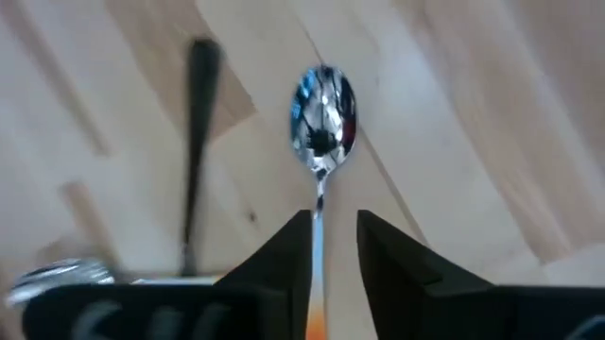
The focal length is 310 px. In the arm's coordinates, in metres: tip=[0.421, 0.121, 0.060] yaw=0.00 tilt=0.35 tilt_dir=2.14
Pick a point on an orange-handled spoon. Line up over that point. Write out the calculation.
Orange-handled spoon: pixel (323, 119)
Where the gripper would land: (345, 199)
Error right in the image ≈ -0.010 m
Error up in the image ≈ 0.041 m
Image right, in the arm's axes = (cos(yaw), sin(yaw)) = (cos(0.00), sin(0.00)) = (1.000, 0.000)
Image up, in the arm's axes = (-sin(yaw), cos(yaw)) = (0.000, 1.000)
Move = error right * image right + error up * image up = -0.010 * (1.000, 0.000) + 0.041 * (0.000, 1.000) = (-0.010, 0.041) m
Goal = tip + move = (0.421, 0.121) + (-0.010, 0.041) = (0.411, 0.162) m
Distance to move = sqrt((-0.010)^2 + 0.041^2) = 0.042 m
Lined up before moving (within 0.02 m)? 0.042 >= 0.02, so no
